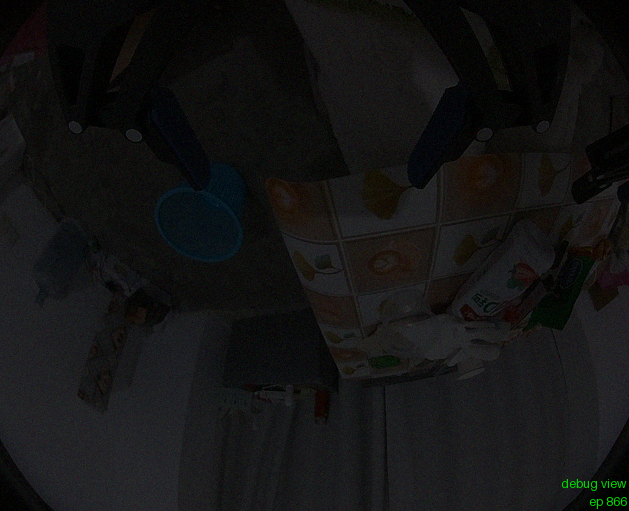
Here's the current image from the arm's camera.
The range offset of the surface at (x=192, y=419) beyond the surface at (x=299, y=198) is 72.2 cm.
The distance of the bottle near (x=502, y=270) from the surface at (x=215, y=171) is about 65.5 cm.
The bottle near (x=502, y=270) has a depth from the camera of 19.3 cm.
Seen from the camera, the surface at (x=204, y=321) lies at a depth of 129.7 cm.
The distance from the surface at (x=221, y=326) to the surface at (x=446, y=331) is 137.6 cm.
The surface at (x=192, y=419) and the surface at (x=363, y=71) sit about 142.6 cm from each other.
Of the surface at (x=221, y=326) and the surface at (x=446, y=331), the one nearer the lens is the surface at (x=446, y=331).
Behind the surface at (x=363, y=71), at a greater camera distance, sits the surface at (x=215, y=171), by 44.6 cm.
